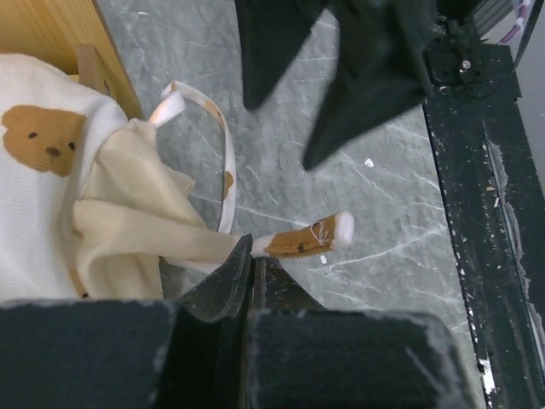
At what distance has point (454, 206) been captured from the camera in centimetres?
33.3

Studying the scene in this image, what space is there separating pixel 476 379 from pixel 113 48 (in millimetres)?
399

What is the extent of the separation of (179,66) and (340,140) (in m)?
0.211

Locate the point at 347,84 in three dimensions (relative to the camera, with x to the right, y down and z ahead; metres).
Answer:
(0.033, -0.052, 0.143)

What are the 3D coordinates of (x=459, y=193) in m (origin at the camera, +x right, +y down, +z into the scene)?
(0.192, -0.013, 0.337)

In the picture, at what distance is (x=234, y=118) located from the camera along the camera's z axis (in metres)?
0.313

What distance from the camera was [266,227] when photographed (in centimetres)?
29.8

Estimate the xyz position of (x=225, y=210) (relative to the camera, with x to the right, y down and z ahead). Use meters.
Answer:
(-0.040, 0.004, 0.294)

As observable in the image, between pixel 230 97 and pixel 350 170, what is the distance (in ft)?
0.442

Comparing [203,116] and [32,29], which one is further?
[203,116]

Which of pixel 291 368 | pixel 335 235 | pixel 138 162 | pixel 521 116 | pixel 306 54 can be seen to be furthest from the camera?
pixel 521 116

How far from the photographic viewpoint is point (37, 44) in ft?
0.641

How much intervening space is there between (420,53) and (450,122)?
265 mm

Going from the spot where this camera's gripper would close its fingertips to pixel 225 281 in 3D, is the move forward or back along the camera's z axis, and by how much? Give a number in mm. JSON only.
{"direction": "back", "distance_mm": 55}

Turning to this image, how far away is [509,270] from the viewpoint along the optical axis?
0.329 meters

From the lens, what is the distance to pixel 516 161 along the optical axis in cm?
35.4

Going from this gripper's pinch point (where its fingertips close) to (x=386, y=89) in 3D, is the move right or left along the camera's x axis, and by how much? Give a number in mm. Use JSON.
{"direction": "right", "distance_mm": 59}

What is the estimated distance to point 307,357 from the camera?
0.031m

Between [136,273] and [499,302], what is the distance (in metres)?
0.331

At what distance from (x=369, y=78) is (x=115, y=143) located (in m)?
0.123

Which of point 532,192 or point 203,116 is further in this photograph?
point 532,192

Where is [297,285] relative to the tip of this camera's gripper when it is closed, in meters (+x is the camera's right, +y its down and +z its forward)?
(0.013, 0.004, -0.057)

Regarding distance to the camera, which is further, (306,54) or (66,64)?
(306,54)

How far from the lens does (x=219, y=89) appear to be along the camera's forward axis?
31.7 centimetres

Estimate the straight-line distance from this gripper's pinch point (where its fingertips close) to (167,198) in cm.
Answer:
6.2

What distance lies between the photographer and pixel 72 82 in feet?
0.556

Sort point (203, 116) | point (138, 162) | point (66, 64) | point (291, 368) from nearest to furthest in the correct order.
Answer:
point (291, 368)
point (138, 162)
point (66, 64)
point (203, 116)
